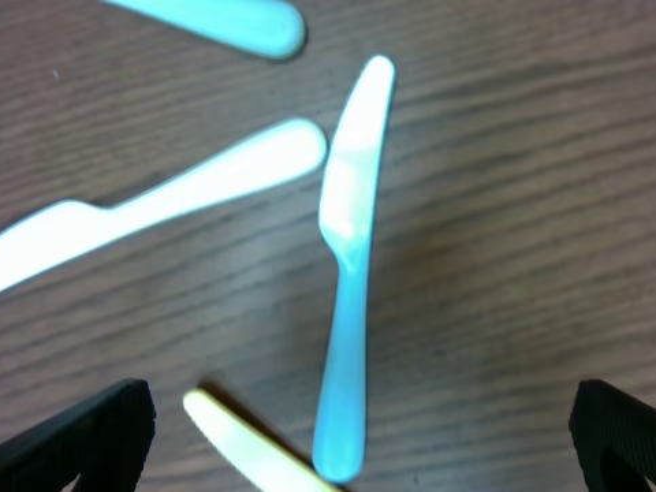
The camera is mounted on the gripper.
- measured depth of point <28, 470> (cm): 6
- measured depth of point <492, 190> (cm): 18
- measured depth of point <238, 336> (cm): 19
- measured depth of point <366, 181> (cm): 18
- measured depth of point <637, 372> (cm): 18
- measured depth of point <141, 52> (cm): 18
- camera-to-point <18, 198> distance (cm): 20
